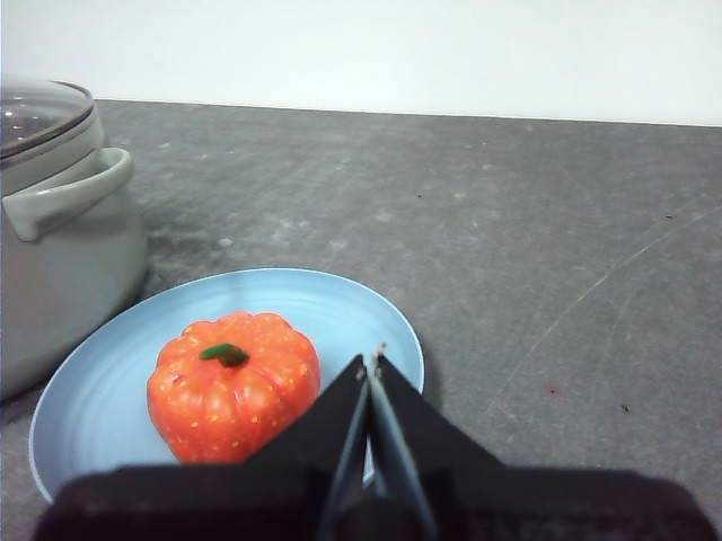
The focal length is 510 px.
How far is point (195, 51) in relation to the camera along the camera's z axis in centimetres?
81.9

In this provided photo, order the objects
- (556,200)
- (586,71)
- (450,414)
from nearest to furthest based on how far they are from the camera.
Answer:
(450,414) → (556,200) → (586,71)

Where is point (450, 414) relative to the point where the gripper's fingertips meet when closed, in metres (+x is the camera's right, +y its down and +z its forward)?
(0.044, 0.053, 0.143)

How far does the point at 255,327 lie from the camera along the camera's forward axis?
0.253m

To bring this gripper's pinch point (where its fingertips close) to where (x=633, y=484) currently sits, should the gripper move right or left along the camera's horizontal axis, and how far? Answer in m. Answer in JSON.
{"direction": "right", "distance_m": 0.029}

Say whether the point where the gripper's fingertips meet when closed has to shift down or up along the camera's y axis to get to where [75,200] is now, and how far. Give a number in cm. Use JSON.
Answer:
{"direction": "up", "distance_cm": 6.0}

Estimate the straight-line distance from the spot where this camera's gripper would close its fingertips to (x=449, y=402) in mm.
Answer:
164

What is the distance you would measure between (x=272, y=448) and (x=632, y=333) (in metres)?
0.304

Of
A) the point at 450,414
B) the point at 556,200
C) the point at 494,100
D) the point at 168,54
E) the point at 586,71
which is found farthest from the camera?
the point at 168,54

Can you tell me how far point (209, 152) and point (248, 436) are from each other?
0.511 m

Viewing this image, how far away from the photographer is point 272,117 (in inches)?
30.43

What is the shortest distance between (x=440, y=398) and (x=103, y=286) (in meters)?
0.211

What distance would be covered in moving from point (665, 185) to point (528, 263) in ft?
0.708

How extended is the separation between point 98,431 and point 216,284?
0.118 meters

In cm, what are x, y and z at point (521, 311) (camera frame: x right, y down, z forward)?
(10.4, 2.9, 34.9)

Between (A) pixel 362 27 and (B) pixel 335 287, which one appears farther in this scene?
(A) pixel 362 27

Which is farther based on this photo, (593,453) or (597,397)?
(597,397)

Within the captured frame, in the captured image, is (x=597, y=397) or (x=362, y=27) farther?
(x=362, y=27)

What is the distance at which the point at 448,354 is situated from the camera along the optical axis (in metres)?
0.316

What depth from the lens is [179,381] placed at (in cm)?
22.6

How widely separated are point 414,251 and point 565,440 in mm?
202

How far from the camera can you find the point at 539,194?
504 mm

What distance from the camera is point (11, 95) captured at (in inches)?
14.81

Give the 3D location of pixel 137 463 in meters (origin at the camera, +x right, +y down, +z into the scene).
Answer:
(-0.115, 0.096, 0.252)

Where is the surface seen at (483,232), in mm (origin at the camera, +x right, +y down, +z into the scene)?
(99, -32, 444)

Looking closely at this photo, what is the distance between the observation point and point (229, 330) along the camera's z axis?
9.93 inches

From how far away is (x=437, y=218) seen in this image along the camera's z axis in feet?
1.547
